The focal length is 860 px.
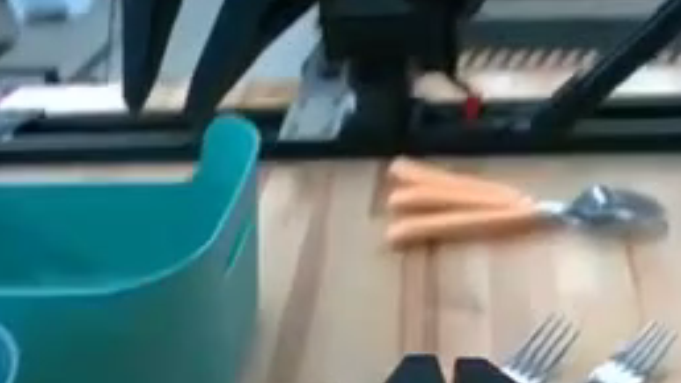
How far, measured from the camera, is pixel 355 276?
1.881ft

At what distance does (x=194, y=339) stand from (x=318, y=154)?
0.334 metres

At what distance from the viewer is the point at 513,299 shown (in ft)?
1.758

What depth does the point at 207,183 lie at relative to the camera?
536 millimetres

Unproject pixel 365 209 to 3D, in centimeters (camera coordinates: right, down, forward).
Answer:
(1.9, 1.5, 64.6)

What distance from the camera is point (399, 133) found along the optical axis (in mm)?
716

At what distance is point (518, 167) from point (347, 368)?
10.43 inches

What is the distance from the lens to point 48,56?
3.456 m

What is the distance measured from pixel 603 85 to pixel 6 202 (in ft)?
1.480

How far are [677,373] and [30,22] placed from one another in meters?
3.815

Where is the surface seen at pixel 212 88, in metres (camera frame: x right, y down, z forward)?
(-0.042, -0.033, 0.284)

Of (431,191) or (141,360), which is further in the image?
(431,191)

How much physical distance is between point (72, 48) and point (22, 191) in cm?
313.2

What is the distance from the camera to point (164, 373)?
16.23 inches

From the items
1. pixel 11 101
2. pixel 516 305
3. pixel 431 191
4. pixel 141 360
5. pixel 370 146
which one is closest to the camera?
pixel 141 360

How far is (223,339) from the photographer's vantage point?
44.1 cm

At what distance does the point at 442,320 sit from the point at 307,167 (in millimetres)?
233

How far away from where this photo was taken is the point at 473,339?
505 mm

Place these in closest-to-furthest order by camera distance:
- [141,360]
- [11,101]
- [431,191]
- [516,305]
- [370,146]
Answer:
1. [141,360]
2. [516,305]
3. [431,191]
4. [370,146]
5. [11,101]

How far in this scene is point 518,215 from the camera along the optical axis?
0.606 m

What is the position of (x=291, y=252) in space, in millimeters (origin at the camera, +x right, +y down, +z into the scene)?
(-34, 43, 606)

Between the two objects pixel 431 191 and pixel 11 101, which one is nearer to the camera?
pixel 431 191
